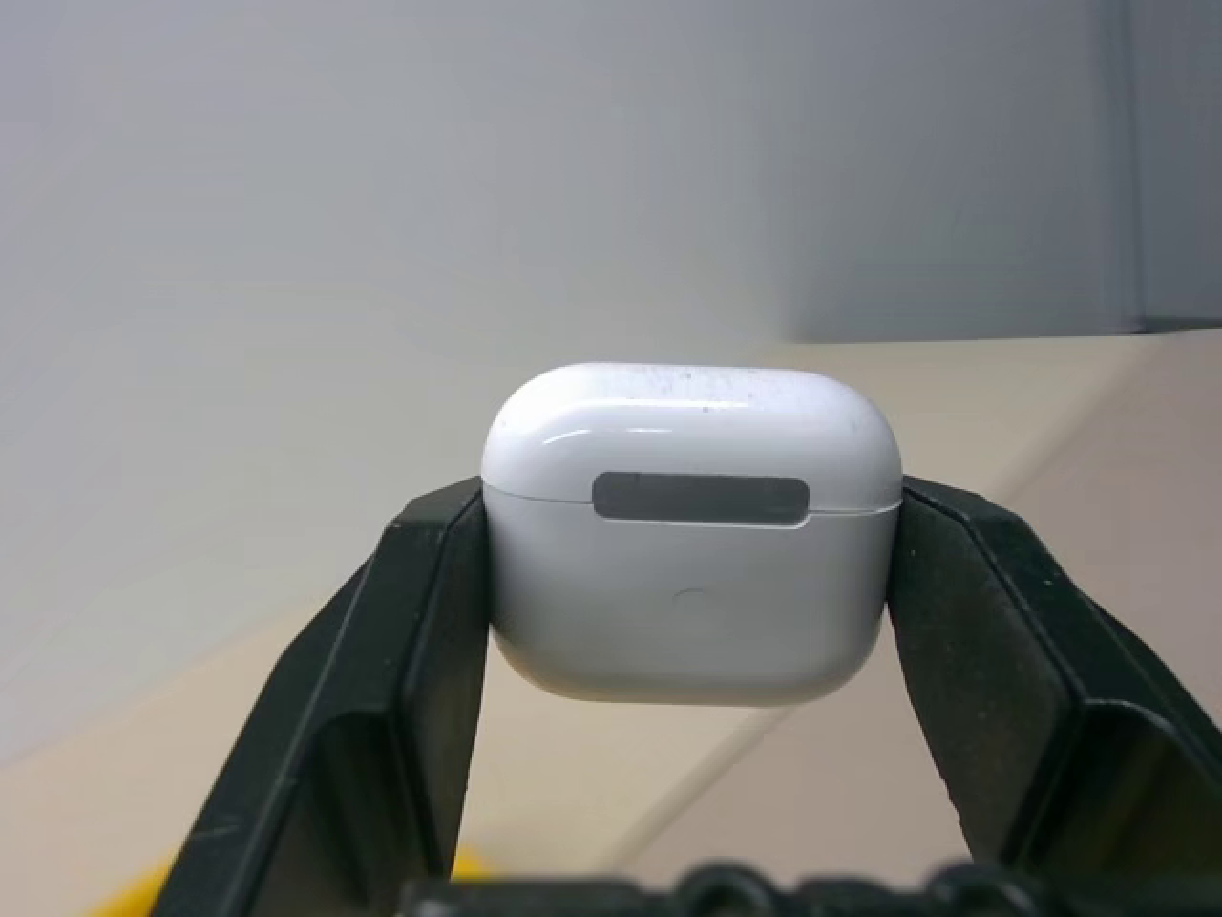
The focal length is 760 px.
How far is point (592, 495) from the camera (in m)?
0.083
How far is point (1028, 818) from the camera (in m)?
0.064
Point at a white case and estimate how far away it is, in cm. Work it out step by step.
Position in the image: (692, 533)
Edge pixels: (489, 528), (891, 542)
Size in the image = √((891 - 489)² + (542 - 528)²) = 402 px
True size ≈ 4.7 cm
Depth = focal length × true size / size in the image = 760 × 4.7 / 402 = 8.9 cm
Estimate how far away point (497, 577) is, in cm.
8.9
